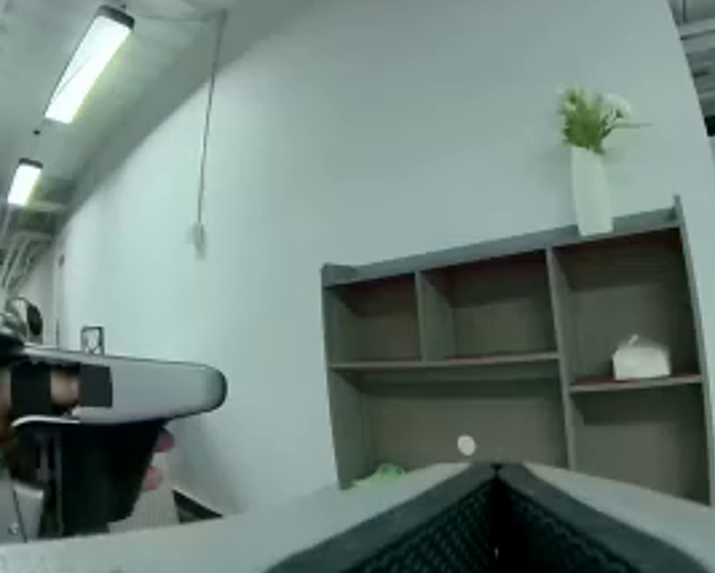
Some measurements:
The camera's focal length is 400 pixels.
Find which of the spot at <266, 116> and the spot at <499, 266> lies farther from the camera.
It would be the spot at <266, 116>.
Guess how far the spot at <263, 172> is from the lens. Round it.
It's 1.6m away.
The spot at <499, 266> is how far from the spot at <204, 429>? Round it.
Close to 1.5m.
depth of the spot at <708, 416>
Round it.
0.5m, roughly.
what depth is the spot at <365, 226> at
Round it.
Estimated at 1.2m.
